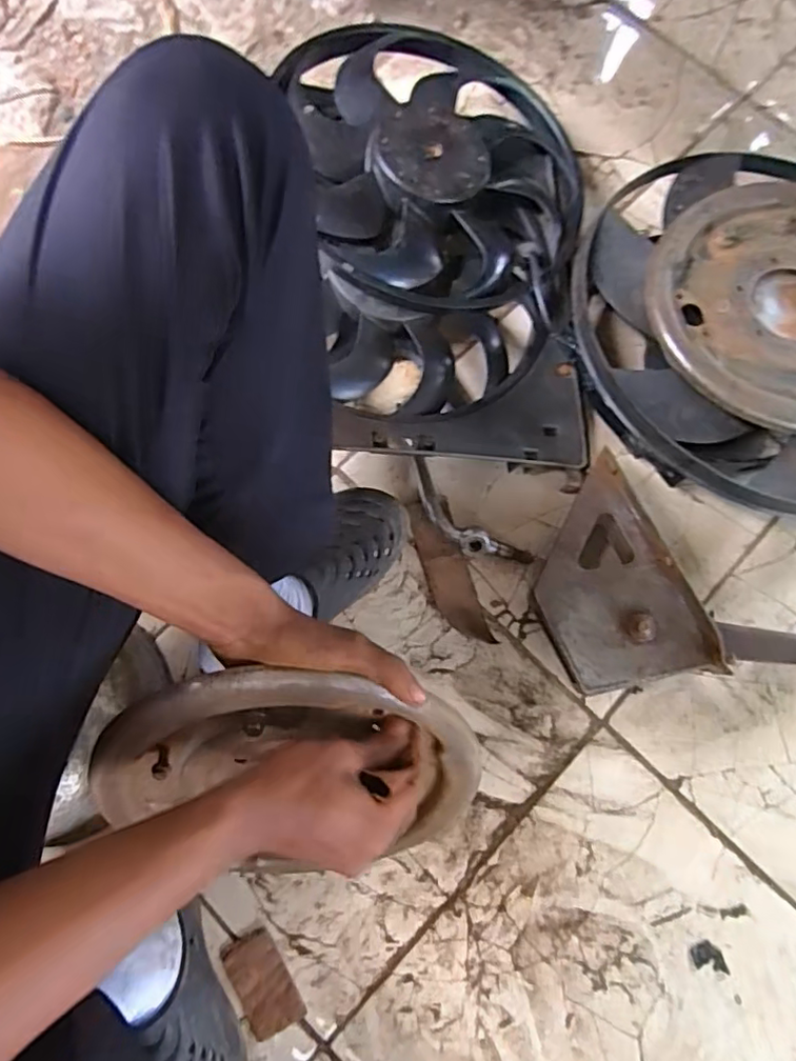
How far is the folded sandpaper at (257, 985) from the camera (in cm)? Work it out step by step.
Edges: (236, 937), (282, 1033)
Physical size ≈ 9.9 cm
Size in pixels = sqrt((282 - 236)^2 + (1033 - 937)^2) = 106 px
Focal length ≈ 600 px
Depth = focal length * physical size / size in pixels = 600 * 9.9 / 106 = 56.0 cm
